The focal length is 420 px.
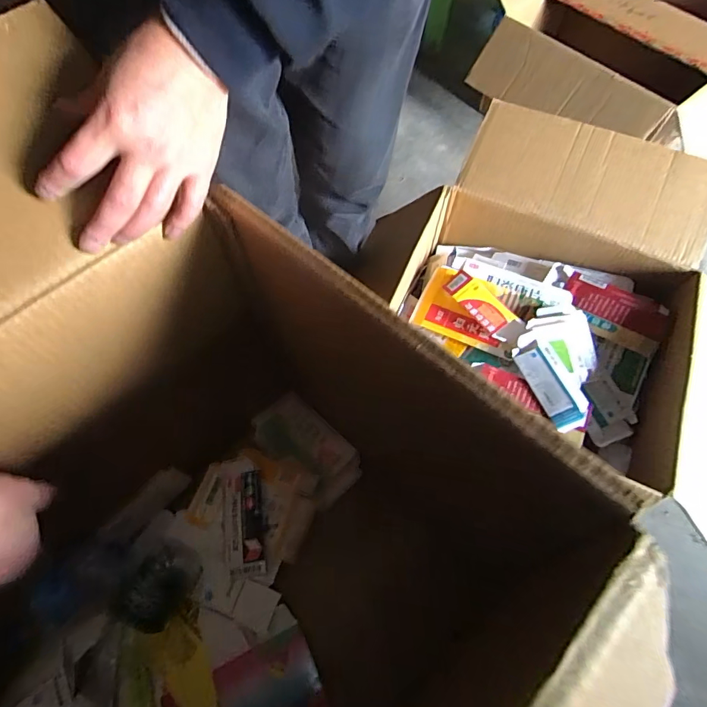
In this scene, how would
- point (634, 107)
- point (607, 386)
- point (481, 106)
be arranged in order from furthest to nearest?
point (481, 106)
point (634, 107)
point (607, 386)

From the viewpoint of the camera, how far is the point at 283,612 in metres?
0.482

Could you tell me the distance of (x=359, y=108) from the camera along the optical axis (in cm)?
52.5

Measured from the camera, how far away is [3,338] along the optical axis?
12.25 inches

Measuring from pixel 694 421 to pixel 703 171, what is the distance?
1.509 feet

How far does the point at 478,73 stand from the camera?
119.9cm

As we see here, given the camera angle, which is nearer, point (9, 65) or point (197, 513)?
point (9, 65)

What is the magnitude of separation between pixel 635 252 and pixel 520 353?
294mm

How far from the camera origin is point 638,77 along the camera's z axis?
1.045m

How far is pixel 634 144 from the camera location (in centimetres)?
78.7

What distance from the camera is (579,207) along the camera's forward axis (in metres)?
0.768

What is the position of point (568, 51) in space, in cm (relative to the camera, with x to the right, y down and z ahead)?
(54.4, -76.6, 108.0)

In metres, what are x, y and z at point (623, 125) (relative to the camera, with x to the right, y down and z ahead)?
(0.648, -0.548, 1.025)

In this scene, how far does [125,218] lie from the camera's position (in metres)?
0.308

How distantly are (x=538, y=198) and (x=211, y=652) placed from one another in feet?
2.822

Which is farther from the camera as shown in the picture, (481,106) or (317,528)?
(481,106)

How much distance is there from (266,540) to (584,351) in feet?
1.931

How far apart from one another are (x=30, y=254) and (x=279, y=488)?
0.377 metres

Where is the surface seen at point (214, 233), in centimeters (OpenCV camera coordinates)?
(-13.0, -11.2, 39.4)

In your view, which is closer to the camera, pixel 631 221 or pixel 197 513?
pixel 197 513

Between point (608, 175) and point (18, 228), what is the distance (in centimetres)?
88.7

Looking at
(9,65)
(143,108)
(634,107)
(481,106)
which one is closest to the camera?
(143,108)

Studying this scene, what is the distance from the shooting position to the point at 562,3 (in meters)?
1.211
